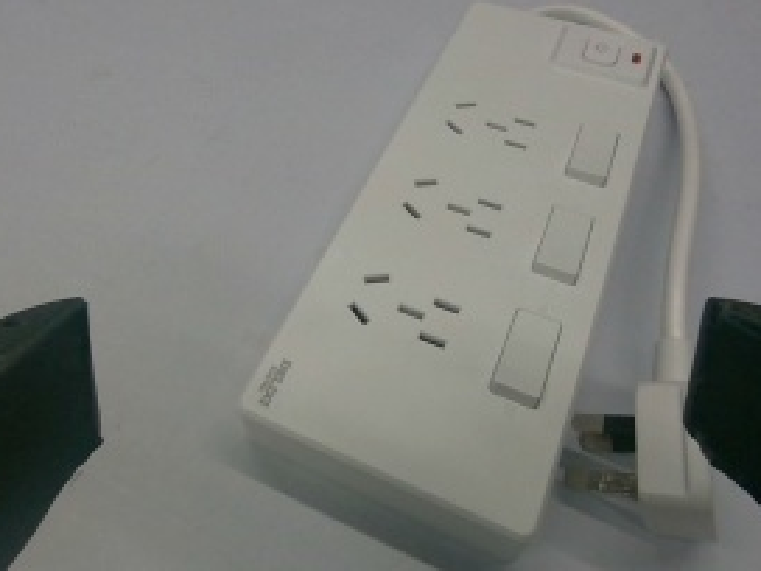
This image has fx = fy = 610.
Q: the switch at (527, 351), width
A: about 1.4 centimeters
Q: Estimate how far from the lens the power strip is.
A: about 17.1 centimeters
Q: Depth to the switch at (527, 351), please.
A: about 17.5 centimeters
Q: Could you tell me whether the power strip would fit into a gap 20 centimeters wide? True or false?
A: true
